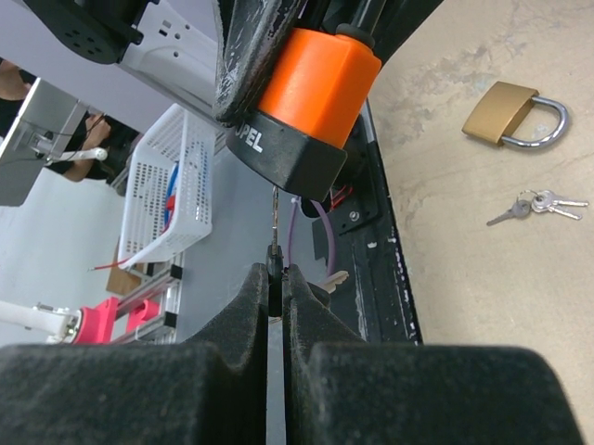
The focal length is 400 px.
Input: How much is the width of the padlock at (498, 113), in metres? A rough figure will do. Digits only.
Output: 0.06
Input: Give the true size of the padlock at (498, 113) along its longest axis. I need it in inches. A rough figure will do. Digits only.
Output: 4
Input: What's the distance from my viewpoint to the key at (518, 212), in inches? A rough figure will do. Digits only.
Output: 16
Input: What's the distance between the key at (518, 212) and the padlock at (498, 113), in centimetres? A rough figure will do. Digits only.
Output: 12
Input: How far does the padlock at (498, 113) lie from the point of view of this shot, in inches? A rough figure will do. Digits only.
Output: 17
